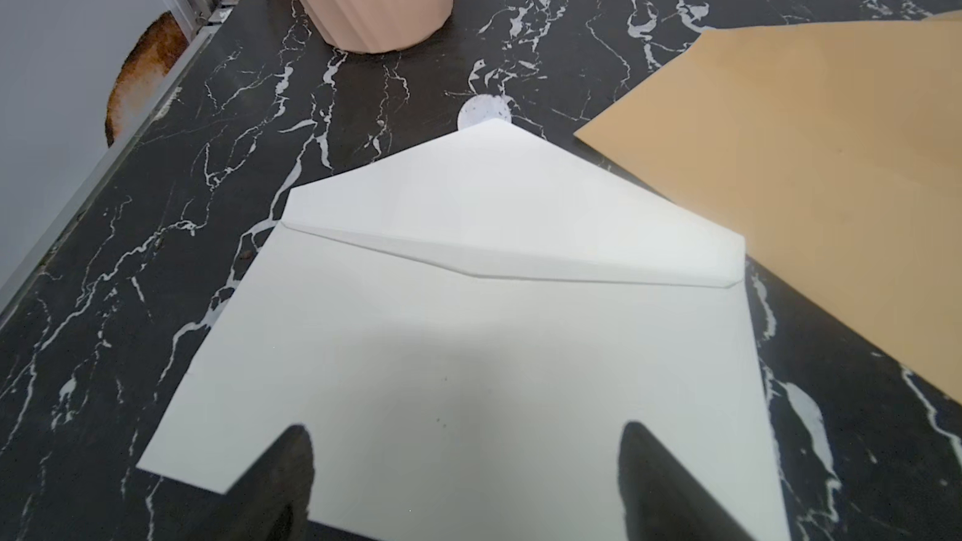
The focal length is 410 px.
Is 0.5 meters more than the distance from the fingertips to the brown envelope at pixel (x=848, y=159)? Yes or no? Yes.
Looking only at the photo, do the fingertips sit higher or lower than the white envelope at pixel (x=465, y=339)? Lower.
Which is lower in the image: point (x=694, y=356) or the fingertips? The fingertips.
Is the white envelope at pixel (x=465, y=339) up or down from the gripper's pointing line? Down.
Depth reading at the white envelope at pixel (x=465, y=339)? 0.168 meters.
